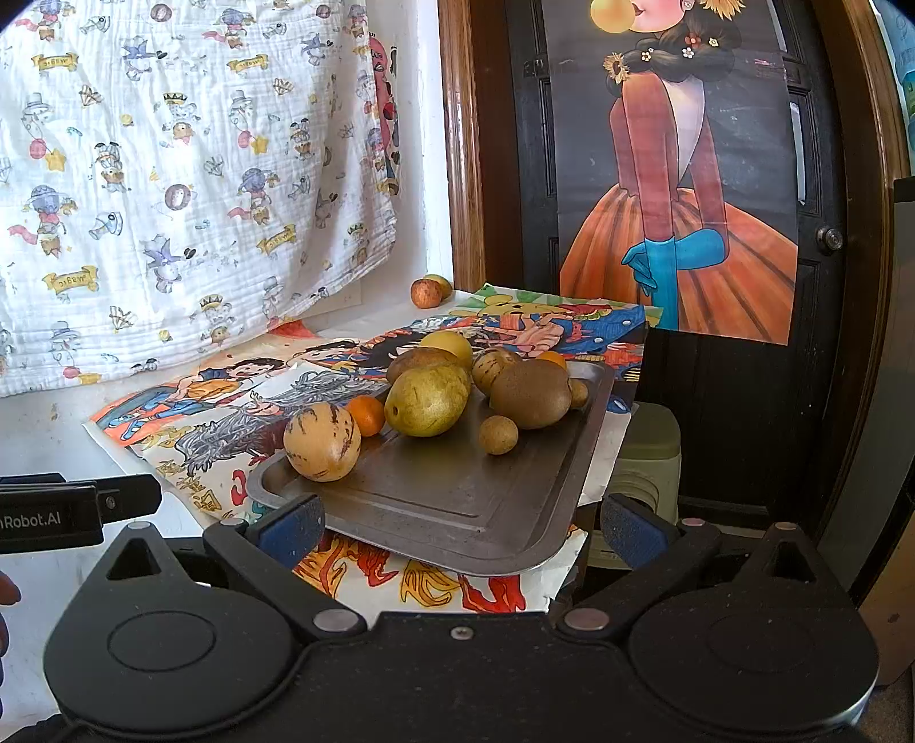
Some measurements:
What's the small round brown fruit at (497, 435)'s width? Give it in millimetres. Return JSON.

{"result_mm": 27}

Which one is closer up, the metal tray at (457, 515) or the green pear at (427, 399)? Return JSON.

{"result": "metal tray"}

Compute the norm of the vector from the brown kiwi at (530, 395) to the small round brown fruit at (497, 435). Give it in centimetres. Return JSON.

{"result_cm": 4.3}

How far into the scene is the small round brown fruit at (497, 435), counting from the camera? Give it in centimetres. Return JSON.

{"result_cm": 28.4}

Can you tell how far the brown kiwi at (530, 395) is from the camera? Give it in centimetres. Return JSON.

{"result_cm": 30.6}

